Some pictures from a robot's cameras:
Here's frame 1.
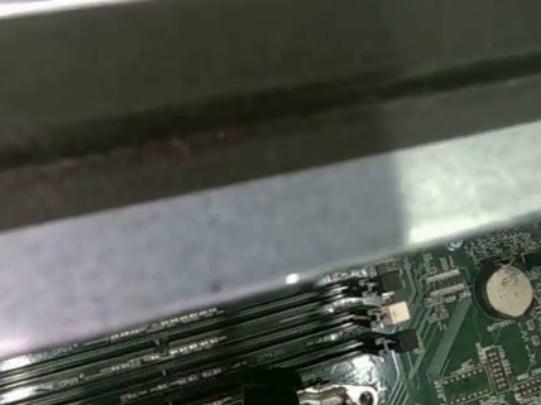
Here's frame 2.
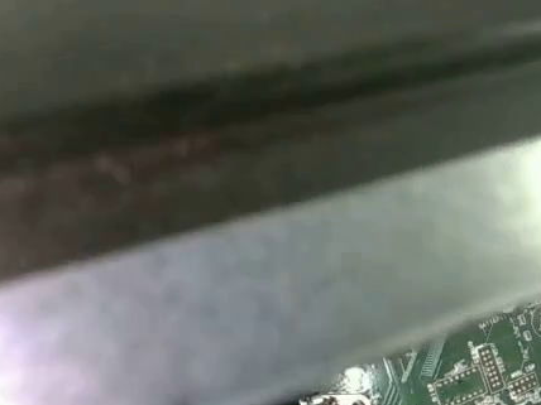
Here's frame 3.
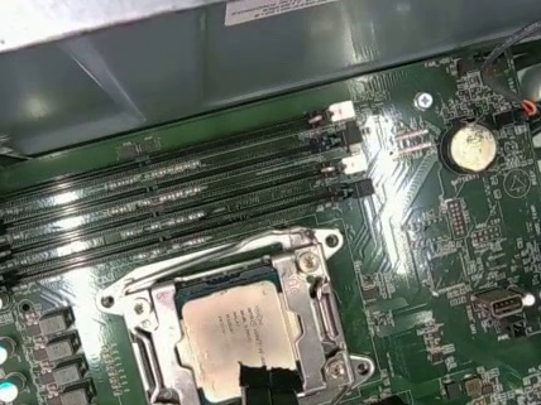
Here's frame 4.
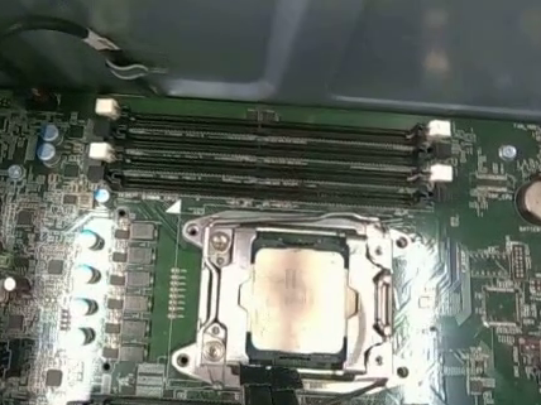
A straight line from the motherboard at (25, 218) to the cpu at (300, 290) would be one hundred twenty-seven millimetres long.
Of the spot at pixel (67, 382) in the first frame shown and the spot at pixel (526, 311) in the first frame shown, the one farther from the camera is the spot at pixel (526, 311) in the first frame shown.
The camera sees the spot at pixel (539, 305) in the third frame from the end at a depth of two hundred two millimetres.
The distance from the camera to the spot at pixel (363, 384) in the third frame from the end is one hundred seventy-six millimetres.
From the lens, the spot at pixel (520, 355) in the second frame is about one hundred ninety-six millimetres away.
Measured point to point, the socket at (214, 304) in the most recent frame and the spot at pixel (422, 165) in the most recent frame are one hundred twelve millimetres apart.
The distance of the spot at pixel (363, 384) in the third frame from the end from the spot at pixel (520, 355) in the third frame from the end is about sixty-six millimetres.
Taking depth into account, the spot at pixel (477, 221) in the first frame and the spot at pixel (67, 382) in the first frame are one hundred thirty-four millimetres apart.
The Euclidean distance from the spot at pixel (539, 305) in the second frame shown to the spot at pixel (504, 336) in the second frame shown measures twenty millimetres.
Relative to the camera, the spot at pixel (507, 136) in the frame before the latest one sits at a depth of two hundred twenty-two millimetres.
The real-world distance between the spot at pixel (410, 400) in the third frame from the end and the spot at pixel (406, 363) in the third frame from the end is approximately thirteen millimetres.
